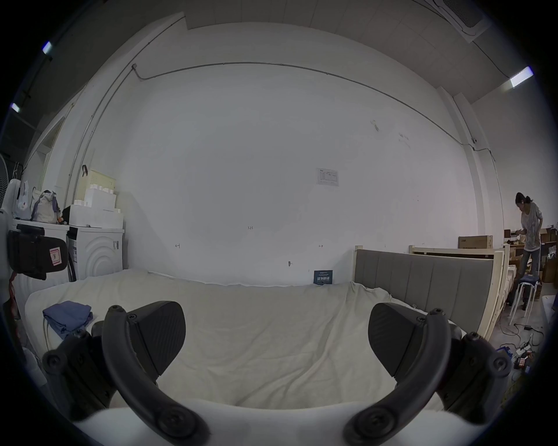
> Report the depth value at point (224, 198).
134.2 centimeters from the camera.
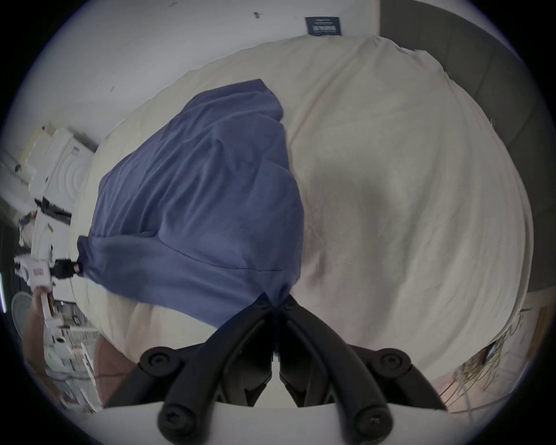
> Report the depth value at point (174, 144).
24.4 centimeters from the camera.
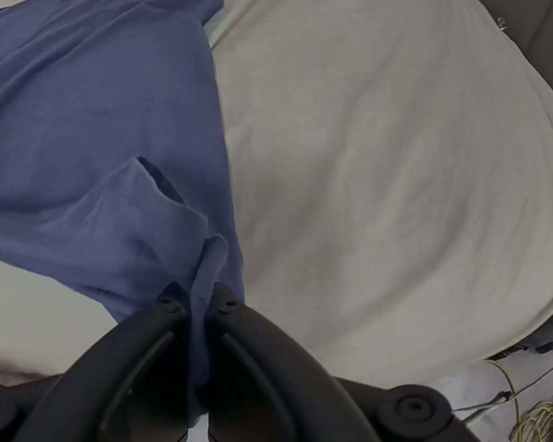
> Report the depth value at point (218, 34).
31.8 centimeters from the camera.
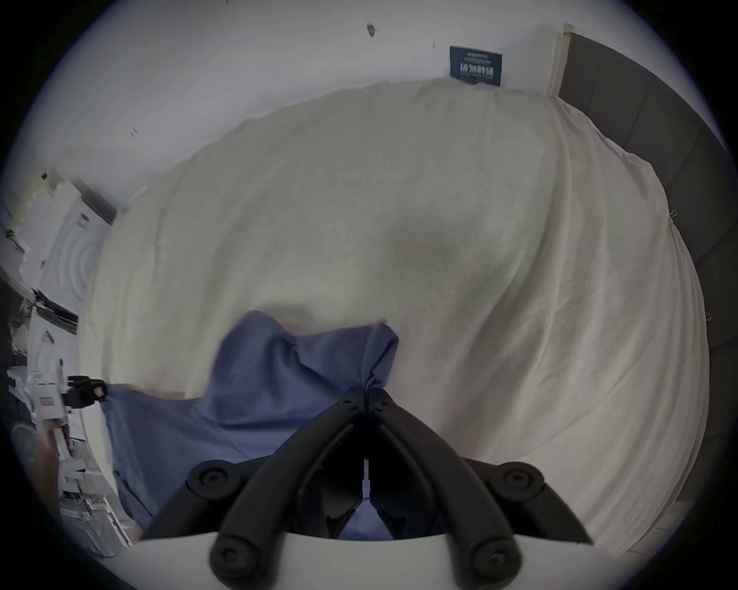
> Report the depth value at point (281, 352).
15.0 centimeters from the camera.
